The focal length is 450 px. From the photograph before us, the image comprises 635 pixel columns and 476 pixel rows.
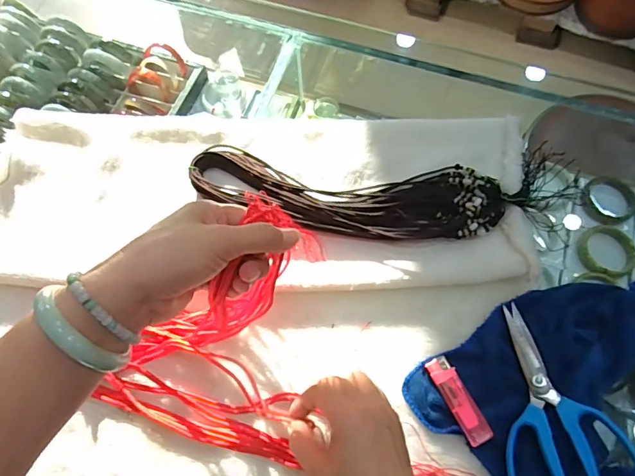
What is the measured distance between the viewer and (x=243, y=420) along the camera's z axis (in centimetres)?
41.8

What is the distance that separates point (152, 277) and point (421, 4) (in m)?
1.69

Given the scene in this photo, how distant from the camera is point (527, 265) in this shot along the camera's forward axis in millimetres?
435

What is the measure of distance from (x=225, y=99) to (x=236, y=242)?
0.46 metres

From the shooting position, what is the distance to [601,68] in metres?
1.59

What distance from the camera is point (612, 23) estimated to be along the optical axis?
1408mm

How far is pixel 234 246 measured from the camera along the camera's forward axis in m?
0.29

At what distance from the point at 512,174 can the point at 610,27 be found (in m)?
1.34

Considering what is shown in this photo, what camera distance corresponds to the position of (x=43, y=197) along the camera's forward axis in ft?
1.60

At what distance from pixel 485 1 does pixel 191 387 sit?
1.60 m

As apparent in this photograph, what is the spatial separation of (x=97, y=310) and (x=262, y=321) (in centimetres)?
21.6

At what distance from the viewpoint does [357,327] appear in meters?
0.44

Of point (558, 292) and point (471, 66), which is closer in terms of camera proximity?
point (558, 292)

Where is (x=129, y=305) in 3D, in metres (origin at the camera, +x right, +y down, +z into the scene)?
(-0.111, 0.040, 0.266)

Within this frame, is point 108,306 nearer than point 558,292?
Yes

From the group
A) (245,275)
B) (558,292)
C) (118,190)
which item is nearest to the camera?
(245,275)

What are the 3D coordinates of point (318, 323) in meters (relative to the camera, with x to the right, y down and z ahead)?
(0.001, 0.085, 0.448)

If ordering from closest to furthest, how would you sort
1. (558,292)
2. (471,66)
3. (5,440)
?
(5,440), (558,292), (471,66)

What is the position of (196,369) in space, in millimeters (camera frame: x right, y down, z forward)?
(-117, 128, 436)

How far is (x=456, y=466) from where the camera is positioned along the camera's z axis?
1.309ft

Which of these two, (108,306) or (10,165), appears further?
(10,165)

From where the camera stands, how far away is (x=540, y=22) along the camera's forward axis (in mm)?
1552

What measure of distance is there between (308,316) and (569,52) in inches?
64.45
